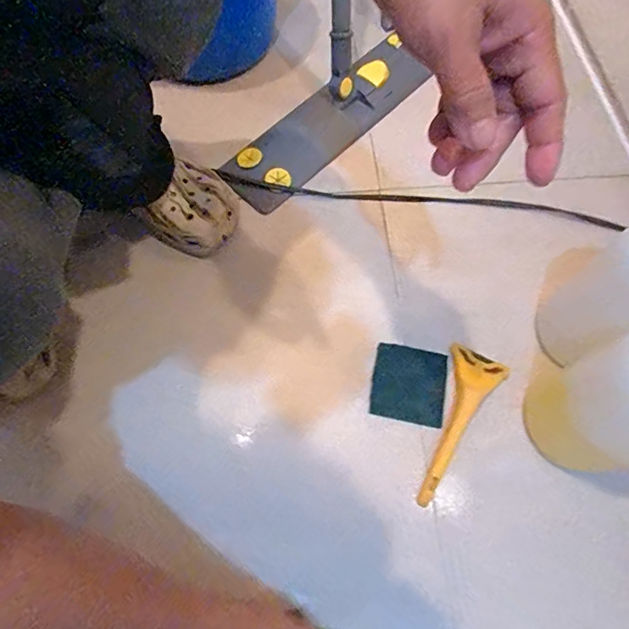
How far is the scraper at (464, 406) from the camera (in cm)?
47.1
